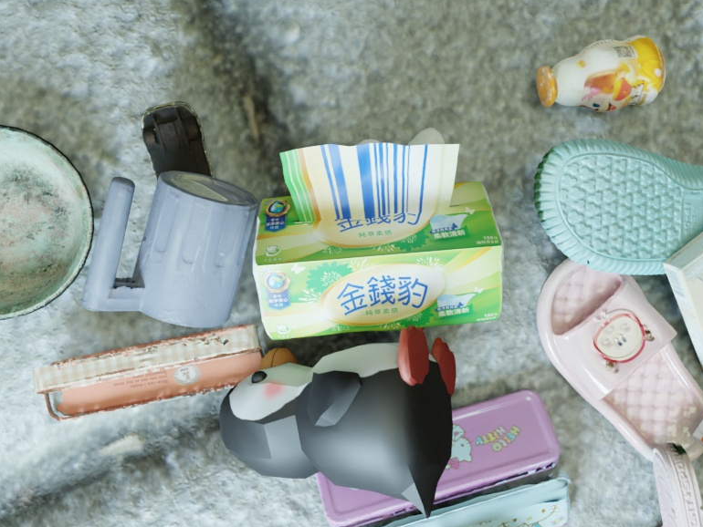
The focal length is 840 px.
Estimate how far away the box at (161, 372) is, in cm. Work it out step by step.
Endpoints: (36, 393), (260, 348)
Real size: about 19.0 cm
Apparent size = sqrt((260 - 36)^2 + (393 - 348)^2) = 228 px
Depth = focal length * real size / apparent size = 840 * 19.0 / 228 = 70.0 cm
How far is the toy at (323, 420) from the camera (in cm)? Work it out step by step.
Endpoints: (220, 420), (452, 420)
Real size: about 18.5 cm
Apparent size = 452 - 220 = 232 px
Depth = focal length * real size / apparent size = 840 * 18.5 / 232 = 67.0 cm
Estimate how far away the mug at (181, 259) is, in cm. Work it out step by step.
Endpoints: (192, 172), (162, 321)
Real size: about 12.0 cm
Apparent size = sqrt((192 - 162)^2 + (321 - 172)^2) = 152 px
Depth = focal length * real size / apparent size = 840 * 12.0 / 152 = 66.3 cm
